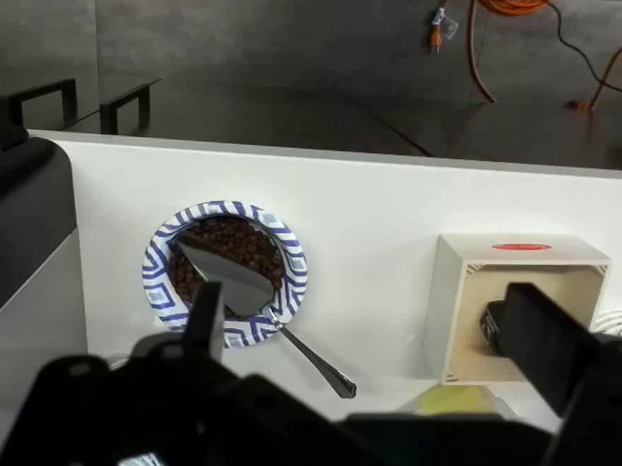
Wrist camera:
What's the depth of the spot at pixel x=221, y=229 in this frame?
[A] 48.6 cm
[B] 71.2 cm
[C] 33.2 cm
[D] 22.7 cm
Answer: [A]
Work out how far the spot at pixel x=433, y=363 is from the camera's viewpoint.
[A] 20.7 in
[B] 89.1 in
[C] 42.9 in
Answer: [A]
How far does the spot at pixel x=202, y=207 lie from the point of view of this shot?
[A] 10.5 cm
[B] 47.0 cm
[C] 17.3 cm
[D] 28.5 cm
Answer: [B]
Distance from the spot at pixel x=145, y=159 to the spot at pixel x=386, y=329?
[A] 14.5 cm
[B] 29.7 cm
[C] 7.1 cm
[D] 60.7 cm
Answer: [B]
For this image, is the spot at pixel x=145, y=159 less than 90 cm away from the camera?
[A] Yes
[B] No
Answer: [A]
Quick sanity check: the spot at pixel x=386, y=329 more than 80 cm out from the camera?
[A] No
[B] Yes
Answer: [A]
